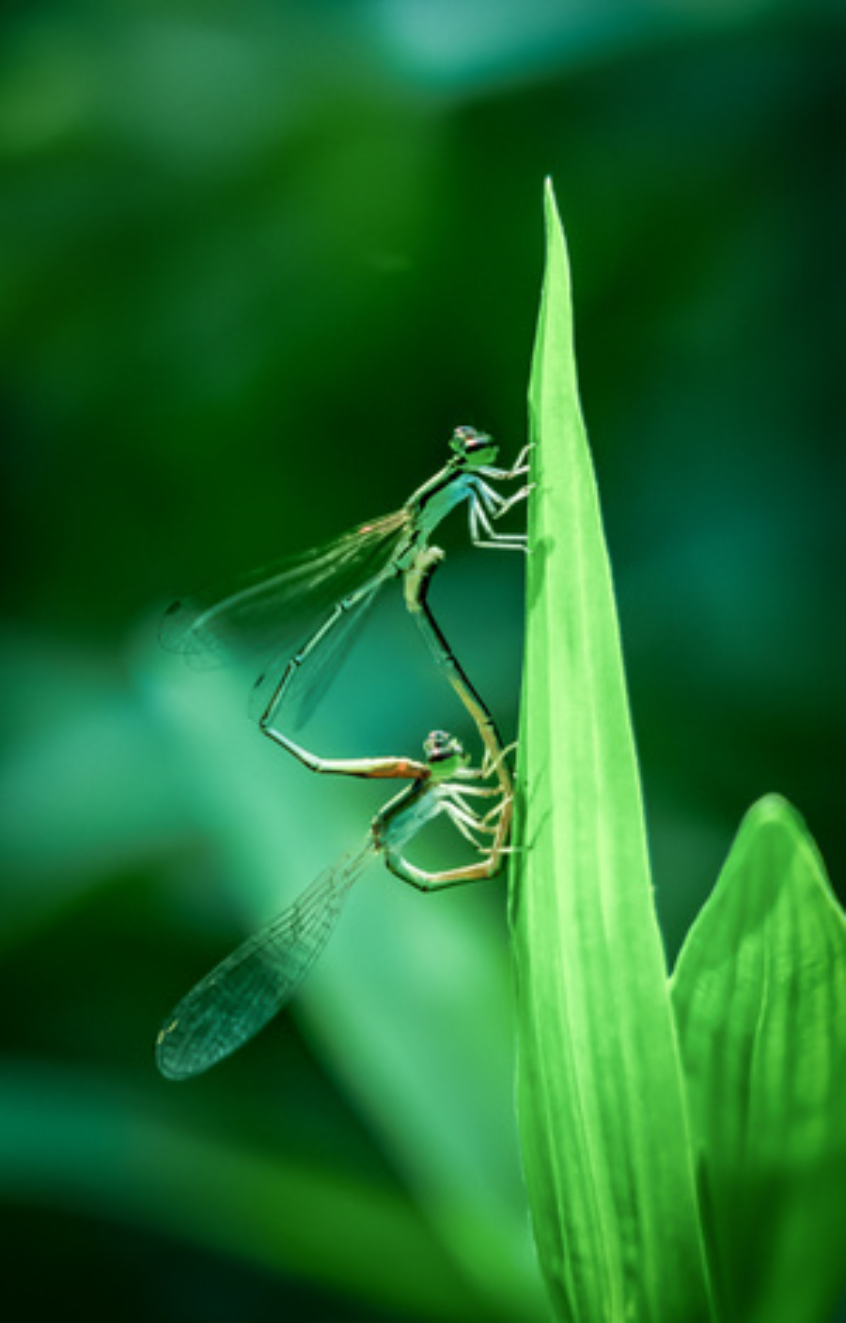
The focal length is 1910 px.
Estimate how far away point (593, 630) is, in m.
0.075
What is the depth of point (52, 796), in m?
0.137
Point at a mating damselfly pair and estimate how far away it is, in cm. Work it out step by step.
Location: (297, 686)
Edge pixels: (212, 1064), (461, 427)
Size in the image = sqrt((461 - 212)^2 + (1064 - 427)^2) = 684 px
Real size ≈ 3.8 cm
Distance = focal length * real size / size in the image = 1910 * 3.8 / 684 = 10.6 cm
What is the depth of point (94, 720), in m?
0.139
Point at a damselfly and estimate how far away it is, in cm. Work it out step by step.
Location: (336, 582)
Edge pixels: (198, 667), (525, 458)
Size in the image = sqrt((525 - 198)^2 + (667 - 458)^2) = 388 px
Real size ≈ 2.2 cm
Distance = focal length * real size / size in the image = 1910 * 2.2 / 388 = 10.8 cm
